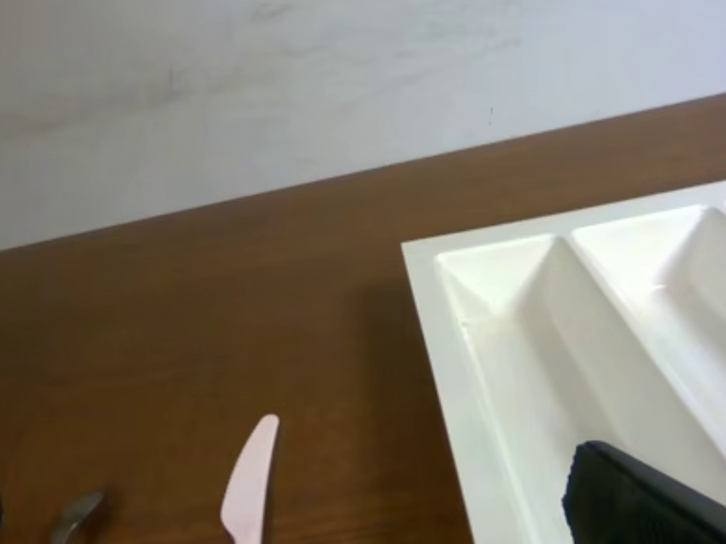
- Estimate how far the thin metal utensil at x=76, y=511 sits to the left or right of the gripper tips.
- I'd say 4.3 inches left.
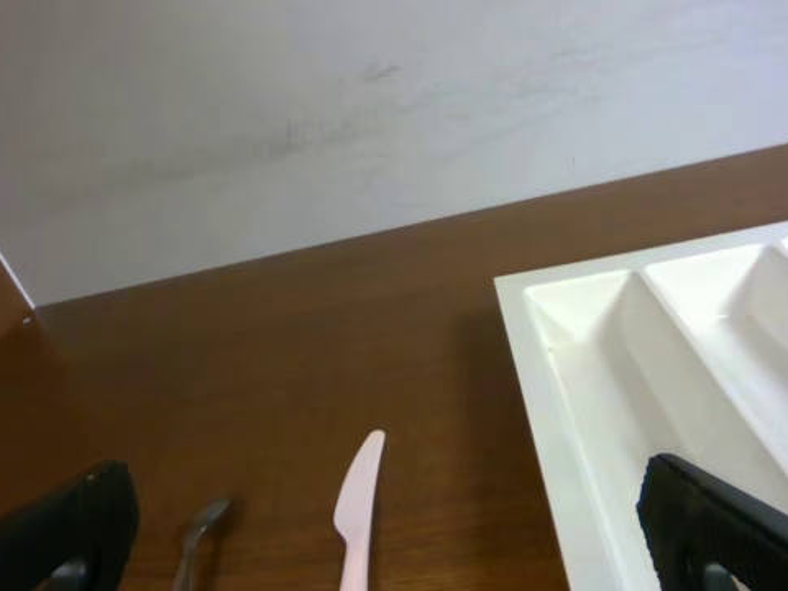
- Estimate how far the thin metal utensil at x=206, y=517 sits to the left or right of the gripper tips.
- I'd say 4.3 inches left.
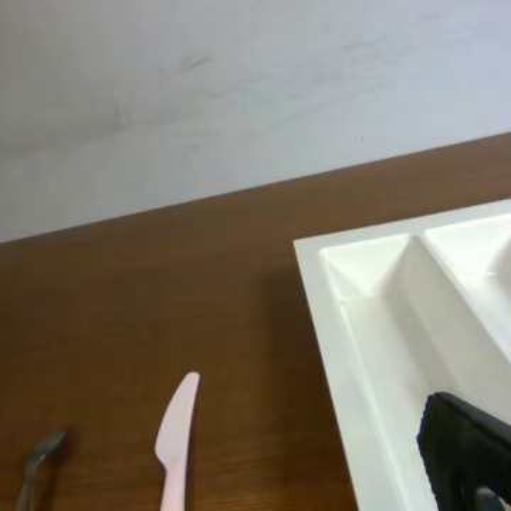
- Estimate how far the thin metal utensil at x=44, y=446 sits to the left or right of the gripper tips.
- I'd say 4.3 inches left.
